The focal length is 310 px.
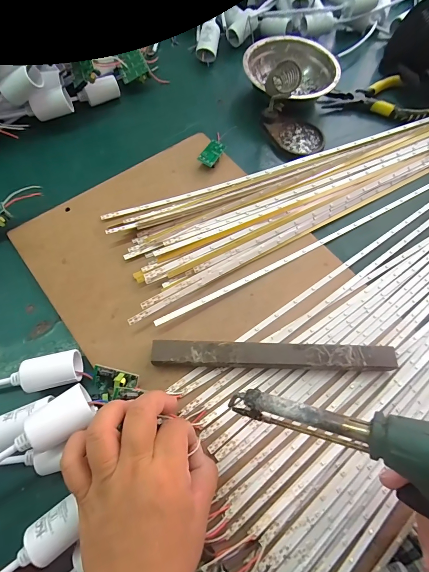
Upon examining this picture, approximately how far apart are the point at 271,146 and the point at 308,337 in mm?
251

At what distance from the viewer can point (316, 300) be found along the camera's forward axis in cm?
31.7

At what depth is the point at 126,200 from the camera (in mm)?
355

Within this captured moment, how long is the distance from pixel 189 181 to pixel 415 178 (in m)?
0.280

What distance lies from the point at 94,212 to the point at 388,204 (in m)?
0.344

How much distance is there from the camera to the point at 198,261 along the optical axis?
0.318 metres

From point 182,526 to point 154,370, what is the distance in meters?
0.120

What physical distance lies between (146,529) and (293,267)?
25.5 centimetres

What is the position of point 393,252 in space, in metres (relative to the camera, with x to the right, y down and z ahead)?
(0.196, -0.037, 0.342)

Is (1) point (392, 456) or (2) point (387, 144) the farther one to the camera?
(2) point (387, 144)

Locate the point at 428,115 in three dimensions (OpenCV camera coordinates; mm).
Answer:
(285, -227, 415)

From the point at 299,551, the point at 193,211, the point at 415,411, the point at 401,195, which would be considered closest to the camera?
the point at 299,551

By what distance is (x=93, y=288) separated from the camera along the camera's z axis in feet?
1.010

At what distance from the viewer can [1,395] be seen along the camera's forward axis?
10.73 inches

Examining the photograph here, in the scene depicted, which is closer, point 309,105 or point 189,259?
point 189,259

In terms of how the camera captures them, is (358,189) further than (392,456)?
Yes

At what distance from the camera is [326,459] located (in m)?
0.256

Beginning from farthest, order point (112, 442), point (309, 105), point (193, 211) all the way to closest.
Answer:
point (309, 105)
point (193, 211)
point (112, 442)

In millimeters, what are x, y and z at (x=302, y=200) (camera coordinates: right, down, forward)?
(102, -98, 359)

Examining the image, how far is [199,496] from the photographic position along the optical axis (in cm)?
21.6

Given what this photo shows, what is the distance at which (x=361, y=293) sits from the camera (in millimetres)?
324

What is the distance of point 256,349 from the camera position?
278 mm

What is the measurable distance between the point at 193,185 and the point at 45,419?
0.278 m
